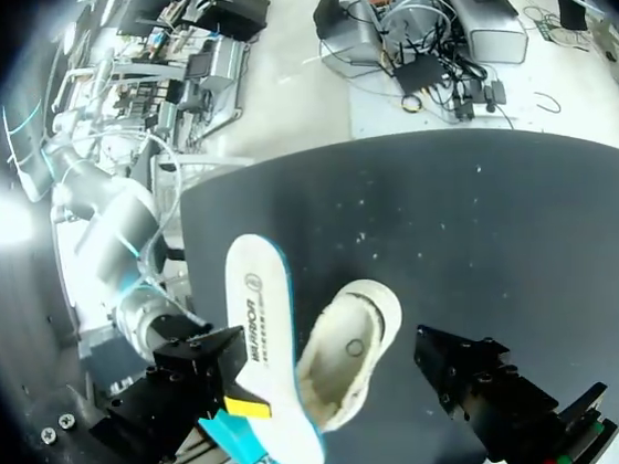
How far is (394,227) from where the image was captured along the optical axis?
8.70 inches

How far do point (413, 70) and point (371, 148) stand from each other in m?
0.79

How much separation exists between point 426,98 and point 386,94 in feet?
0.56

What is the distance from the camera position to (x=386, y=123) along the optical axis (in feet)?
2.73

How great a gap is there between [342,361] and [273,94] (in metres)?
1.56

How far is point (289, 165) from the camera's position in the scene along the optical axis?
11.98 inches

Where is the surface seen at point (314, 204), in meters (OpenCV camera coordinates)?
(0.006, -0.033, 0.283)

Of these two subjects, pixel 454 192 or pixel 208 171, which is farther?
pixel 208 171

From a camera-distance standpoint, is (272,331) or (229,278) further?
(229,278)

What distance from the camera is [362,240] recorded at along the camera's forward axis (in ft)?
0.81

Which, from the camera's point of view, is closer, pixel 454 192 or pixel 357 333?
pixel 454 192

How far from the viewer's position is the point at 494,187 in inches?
6.00

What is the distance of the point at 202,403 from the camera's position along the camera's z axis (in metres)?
0.06

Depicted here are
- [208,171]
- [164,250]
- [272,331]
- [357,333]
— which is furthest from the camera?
[208,171]

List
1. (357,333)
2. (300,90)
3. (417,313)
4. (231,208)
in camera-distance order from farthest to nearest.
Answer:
1. (300,90)
2. (231,208)
3. (357,333)
4. (417,313)

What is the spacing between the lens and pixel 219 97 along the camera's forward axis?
64.08 inches

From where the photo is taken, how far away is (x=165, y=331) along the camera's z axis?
0.700ft

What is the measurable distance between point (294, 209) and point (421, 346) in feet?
0.79

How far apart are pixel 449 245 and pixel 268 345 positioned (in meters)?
0.18

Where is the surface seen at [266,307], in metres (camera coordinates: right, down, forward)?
(-0.028, 0.049, 0.145)

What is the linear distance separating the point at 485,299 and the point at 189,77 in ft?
6.56

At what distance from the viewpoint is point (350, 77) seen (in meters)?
0.88

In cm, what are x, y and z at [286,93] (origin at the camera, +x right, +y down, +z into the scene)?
(-16.0, -86.6, 127.0)
